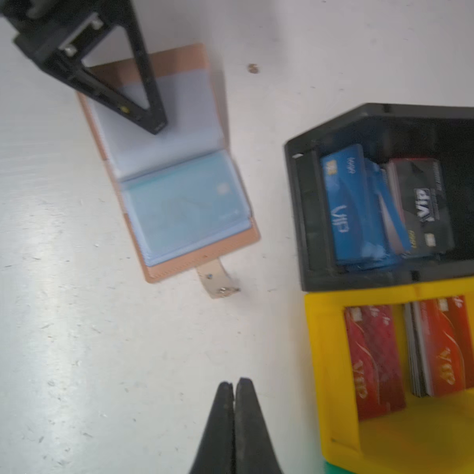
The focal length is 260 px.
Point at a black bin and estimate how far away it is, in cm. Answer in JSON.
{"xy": [472, 137], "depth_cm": 23.4}
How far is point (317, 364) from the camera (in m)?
0.200
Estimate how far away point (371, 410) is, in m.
0.231
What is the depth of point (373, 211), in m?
0.235
